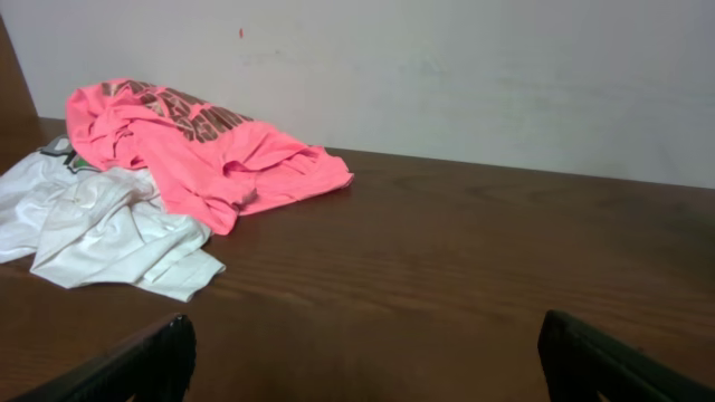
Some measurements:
Q1. the depth at the pale wall at pixel [447, 67]? Measure in m. Use a full sentence.
A1. From where the picture was taken, the pale wall at pixel [447, 67] is about 0.548 m away.

Q2. What depth would a depth sensor at the camera report for the surface at [389, 105]? Measure in m. Use a full sentence.
A2. The surface at [389, 105] has a depth from the camera of 0.579 m.

Q3. Quick one: depth of the surface at [697, 219]? Measure in m. Use a full sentence.
A3. Judging by eye, the surface at [697, 219] is 0.536 m from the camera.

Q4. the depth at the surface at [15, 284]? Measure in m. Use a full sentence.
A4. From the lens, the surface at [15, 284] is about 0.304 m away.

Q5. Given 1.3 m, is the surface at [531, 126] nearer the camera than that? Reply YES or NO.
A5. YES

